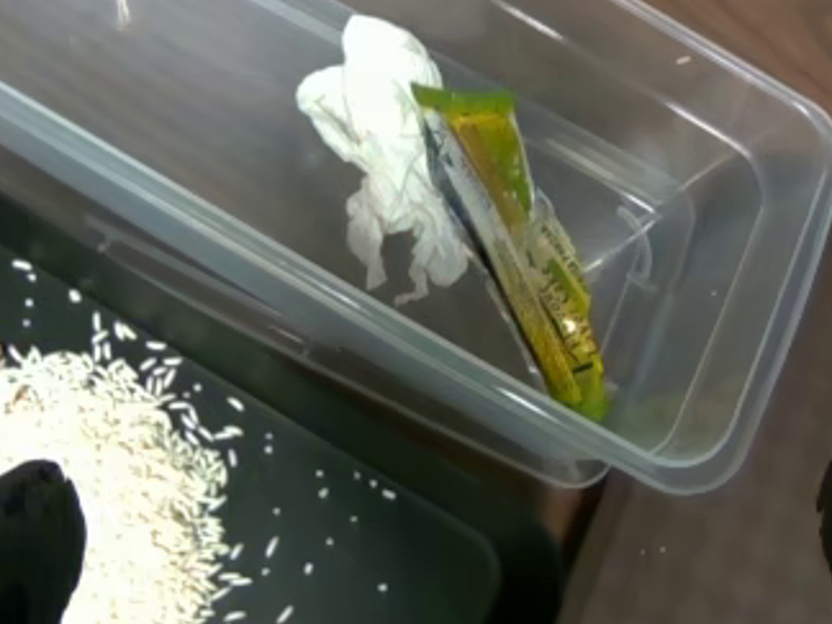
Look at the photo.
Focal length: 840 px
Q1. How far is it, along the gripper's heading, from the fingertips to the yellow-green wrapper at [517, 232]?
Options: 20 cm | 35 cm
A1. 20 cm

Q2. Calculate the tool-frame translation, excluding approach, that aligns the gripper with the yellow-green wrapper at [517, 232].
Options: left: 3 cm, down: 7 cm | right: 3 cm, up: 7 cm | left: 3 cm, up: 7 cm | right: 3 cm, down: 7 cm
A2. right: 3 cm, down: 7 cm

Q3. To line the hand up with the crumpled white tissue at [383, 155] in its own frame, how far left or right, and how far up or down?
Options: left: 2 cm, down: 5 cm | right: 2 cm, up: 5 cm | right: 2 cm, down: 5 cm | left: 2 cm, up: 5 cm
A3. left: 2 cm, down: 5 cm

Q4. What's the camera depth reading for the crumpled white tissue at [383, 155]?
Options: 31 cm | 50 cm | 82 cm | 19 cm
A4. 31 cm

